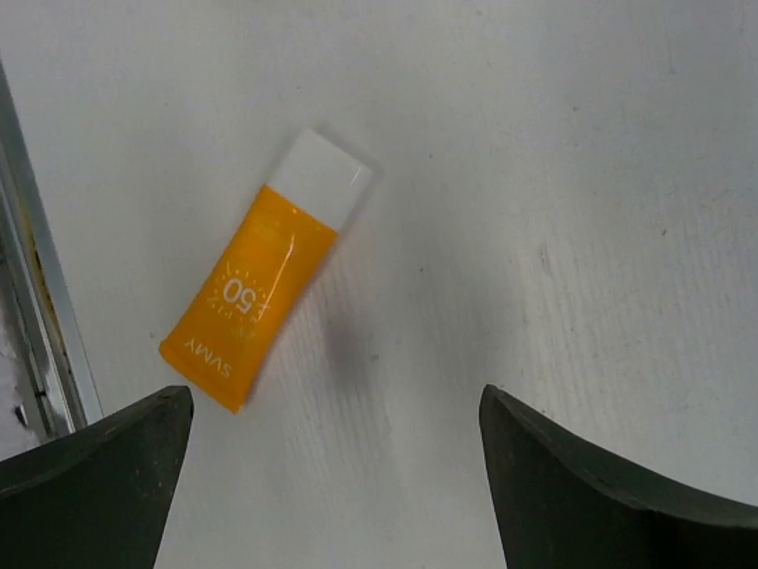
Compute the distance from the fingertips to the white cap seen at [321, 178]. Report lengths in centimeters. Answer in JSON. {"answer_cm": 9.4}
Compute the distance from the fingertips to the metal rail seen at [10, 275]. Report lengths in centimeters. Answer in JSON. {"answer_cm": 20.1}
